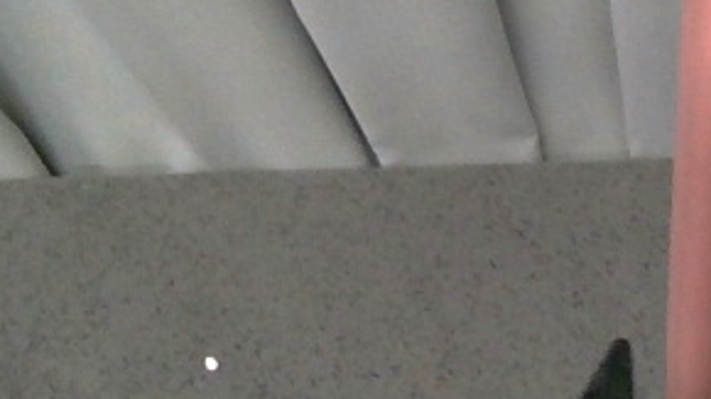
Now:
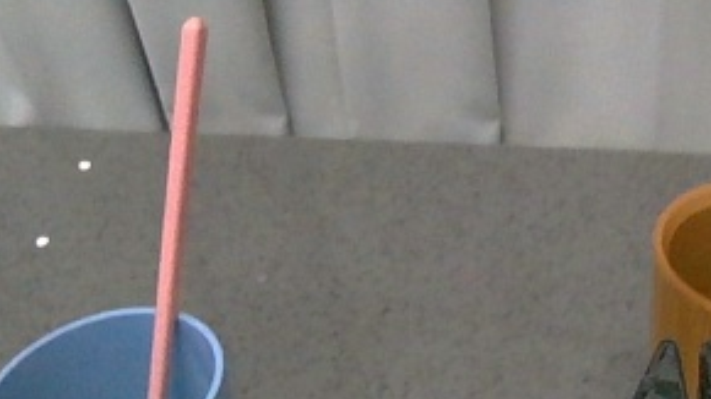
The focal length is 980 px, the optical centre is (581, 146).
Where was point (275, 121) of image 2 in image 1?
[522, 144]
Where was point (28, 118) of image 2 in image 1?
[192, 163]
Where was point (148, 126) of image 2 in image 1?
[351, 161]
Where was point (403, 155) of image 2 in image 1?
out of view
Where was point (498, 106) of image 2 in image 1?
out of view
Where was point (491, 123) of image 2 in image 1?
out of view
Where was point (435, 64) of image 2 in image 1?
out of view
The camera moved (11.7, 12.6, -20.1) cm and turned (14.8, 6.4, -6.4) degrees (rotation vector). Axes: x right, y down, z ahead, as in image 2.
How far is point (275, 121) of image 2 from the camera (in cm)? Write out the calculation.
Match in image 1: (522, 144)
Lens distortion: small
Without the rotation = (522, 144) rotated by (-14.8, -6.4, 6.4) degrees = (393, 391)
Parallax in y = 391 − 121 = 270 px
Pixels from centre = 391 − 146 = 245 px
Depth = (focal length × move down − pixels from centre × move ahead) ÷ parallax = (980 × 12.6 − 245 × (-20.1)) ÷ 270 = (12348 − (-4924.5)) ÷ 270 = 17272.5 ÷ 270 = 64.0 cm
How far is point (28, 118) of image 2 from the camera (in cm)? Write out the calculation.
Match in image 1: (192, 163)
Lens distortion: small
Without the rotation = (192, 163) rotated by (-14.8, -6.4, 6.4) degrees = (28, 376)
Parallax in y = 376 − 118 = 258 px
Pixels from centre = 376 − 146 = 230 px
Depth = (focal length × move down − pixels from centre × move ahead) ÷ parallax = (980 × 12.6 − 230 × (-20.1)) ÷ 258 = (12348 − (-4623)) ÷ 258 = 16971 ÷ 258 = 65.8 cm
